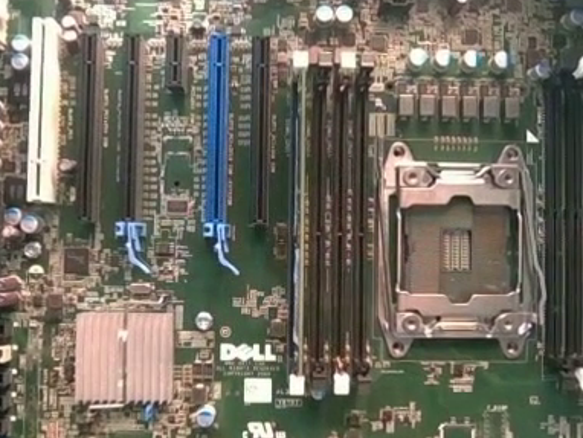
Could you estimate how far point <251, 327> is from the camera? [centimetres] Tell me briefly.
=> Somewhere near 28.8 centimeters.
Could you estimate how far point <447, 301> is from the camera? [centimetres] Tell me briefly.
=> Somewhere near 28.8 centimeters.
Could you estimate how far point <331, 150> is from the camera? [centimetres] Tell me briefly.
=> Somewhere near 29.3 centimeters.
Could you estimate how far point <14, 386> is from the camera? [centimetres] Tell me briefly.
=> Somewhere near 28.0 centimeters.
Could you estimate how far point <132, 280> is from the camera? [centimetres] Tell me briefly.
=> Somewhere near 28.6 centimeters.
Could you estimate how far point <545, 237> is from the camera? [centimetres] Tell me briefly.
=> Somewhere near 29.6 centimeters.
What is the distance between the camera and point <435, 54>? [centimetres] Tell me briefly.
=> Its depth is about 29.2 centimeters.
